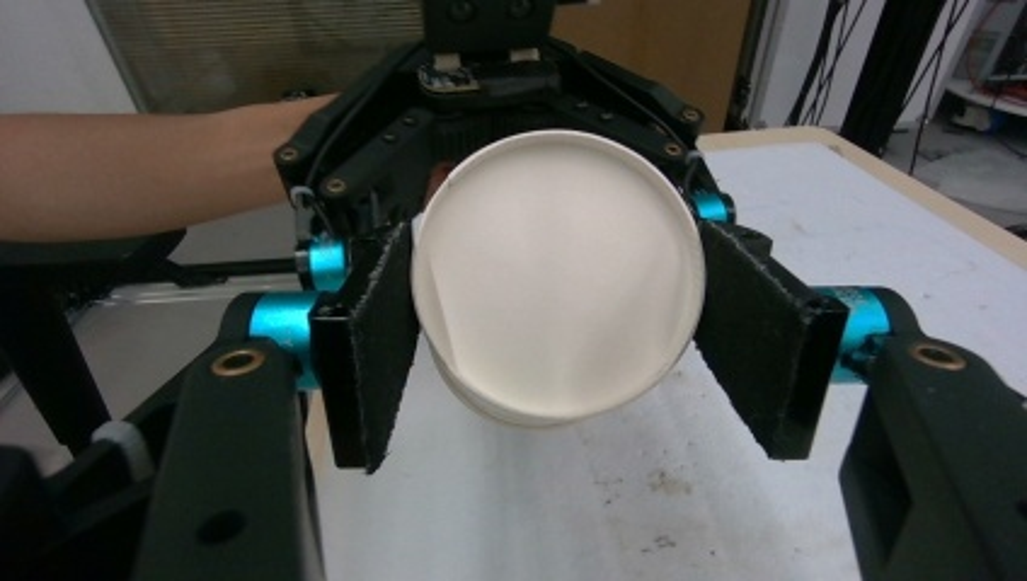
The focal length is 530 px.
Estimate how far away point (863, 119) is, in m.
1.24
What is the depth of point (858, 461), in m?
0.07
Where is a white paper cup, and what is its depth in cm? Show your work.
Position in the image: (560, 272)
Edge pixels: (423, 319), (696, 228)
Size in pixels = sqrt((696 - 423)^2 + (319 - 228)^2) = 288 px
Actual size ≈ 5.4 cm
Distance = focal length * actual size / size in pixels = 530 * 5.4 / 288 = 9.9 cm
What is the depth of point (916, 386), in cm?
6.3
